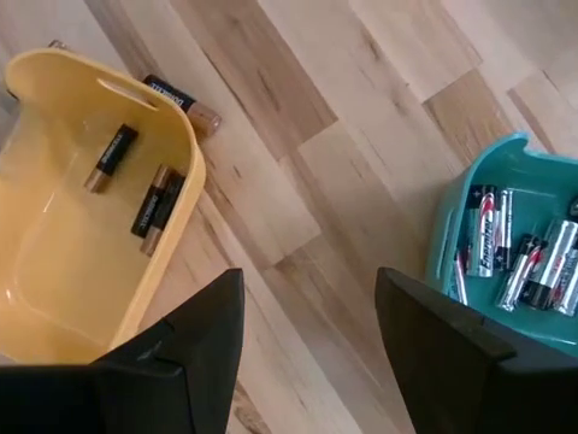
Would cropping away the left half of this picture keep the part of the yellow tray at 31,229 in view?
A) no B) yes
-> A) no
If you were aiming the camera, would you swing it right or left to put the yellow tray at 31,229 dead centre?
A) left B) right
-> A) left
